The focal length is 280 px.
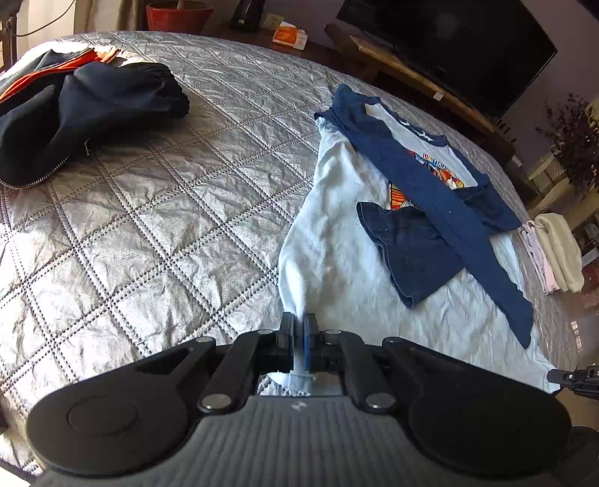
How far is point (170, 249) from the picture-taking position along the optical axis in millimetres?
182

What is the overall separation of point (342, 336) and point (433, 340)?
166 mm

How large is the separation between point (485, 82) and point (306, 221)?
1.48 m

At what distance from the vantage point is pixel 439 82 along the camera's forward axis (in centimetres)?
96.9

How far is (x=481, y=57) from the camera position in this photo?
85.6 centimetres

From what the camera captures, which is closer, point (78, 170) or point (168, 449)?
point (168, 449)

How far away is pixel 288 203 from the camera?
0.803ft

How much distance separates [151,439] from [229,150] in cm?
25.7

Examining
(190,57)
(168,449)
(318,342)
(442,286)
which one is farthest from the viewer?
(190,57)

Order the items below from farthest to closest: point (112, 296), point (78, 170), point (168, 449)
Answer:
point (78, 170), point (112, 296), point (168, 449)

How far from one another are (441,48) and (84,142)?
4.465ft

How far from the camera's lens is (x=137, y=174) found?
20.1 centimetres

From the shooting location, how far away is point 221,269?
188mm

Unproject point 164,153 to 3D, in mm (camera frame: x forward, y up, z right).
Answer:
(223, 92, -122)

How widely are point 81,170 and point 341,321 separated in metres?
0.25

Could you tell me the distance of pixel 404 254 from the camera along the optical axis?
25.5cm

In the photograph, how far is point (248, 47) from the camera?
1.396 feet

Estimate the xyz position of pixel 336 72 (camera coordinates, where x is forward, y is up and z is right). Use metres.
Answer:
(0.490, 0.381, 0.082)

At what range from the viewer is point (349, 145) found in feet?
1.03

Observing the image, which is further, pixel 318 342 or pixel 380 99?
pixel 380 99

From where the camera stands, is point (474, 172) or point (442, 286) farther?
point (474, 172)

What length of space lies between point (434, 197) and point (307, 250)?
0.696 feet

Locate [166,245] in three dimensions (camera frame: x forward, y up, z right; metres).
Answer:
(0.182, 0.006, -0.093)
